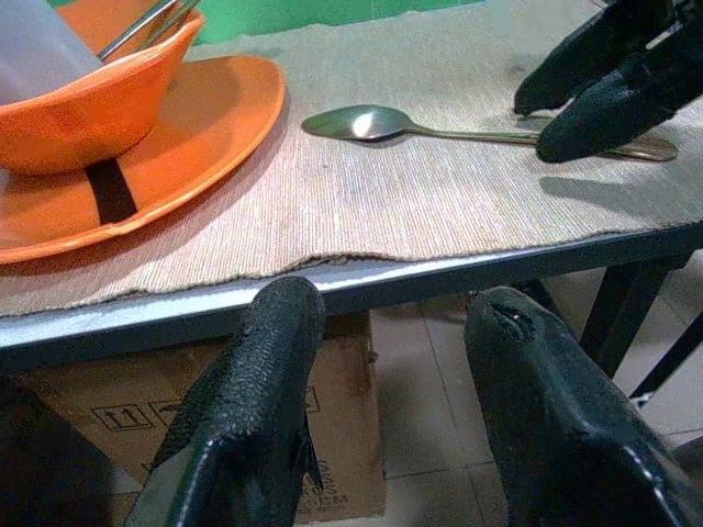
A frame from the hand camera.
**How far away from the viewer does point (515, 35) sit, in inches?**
approx. 13.1 in

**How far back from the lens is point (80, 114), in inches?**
approx. 7.9 in

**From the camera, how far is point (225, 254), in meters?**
approx. 0.195 m

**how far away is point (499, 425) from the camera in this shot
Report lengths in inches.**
approx. 3.3 in

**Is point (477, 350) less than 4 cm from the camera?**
no

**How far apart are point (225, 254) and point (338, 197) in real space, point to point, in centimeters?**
approx. 6.0 cm

